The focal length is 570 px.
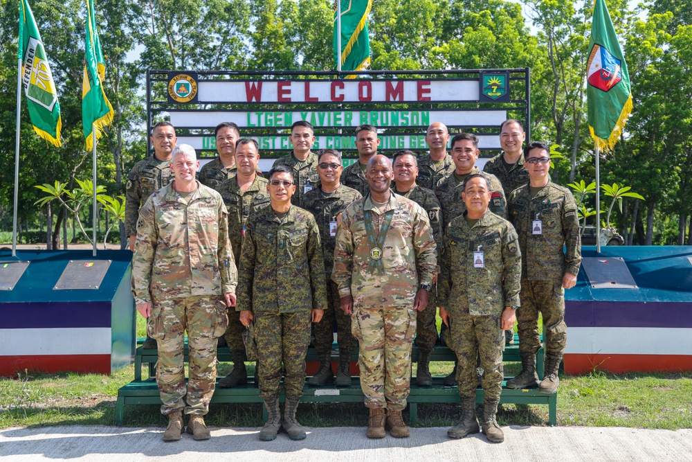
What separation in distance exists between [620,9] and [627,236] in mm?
9749

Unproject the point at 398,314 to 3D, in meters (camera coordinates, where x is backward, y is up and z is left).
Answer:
(-3.96, -0.58, -0.36)

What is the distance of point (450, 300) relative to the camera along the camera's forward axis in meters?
4.15

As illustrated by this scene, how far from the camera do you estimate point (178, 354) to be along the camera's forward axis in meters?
4.07

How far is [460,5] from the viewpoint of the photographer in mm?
27969

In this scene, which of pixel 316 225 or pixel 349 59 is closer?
pixel 316 225

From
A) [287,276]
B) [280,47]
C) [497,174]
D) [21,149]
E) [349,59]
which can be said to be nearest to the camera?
[287,276]

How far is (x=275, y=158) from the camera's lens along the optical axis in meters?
6.66

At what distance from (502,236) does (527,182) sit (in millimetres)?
971

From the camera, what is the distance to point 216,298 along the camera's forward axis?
414 centimetres

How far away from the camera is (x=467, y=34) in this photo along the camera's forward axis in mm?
23891

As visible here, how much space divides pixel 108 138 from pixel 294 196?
21525 millimetres

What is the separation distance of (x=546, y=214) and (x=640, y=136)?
22.4 meters

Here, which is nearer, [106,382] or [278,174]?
[278,174]

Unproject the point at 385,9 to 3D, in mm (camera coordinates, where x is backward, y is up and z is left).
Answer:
(-26312, 10170, -1796)

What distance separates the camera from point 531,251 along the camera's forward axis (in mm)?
4480

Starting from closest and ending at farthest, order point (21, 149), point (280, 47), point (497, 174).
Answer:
1. point (497, 174)
2. point (21, 149)
3. point (280, 47)

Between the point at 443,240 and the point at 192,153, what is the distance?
2.00 metres

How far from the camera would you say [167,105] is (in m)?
6.89

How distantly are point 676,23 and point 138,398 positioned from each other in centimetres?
2961

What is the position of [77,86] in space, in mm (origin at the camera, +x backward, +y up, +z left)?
(-23578, 5952, 11064)

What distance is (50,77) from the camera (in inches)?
283

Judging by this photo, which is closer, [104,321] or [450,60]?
[104,321]
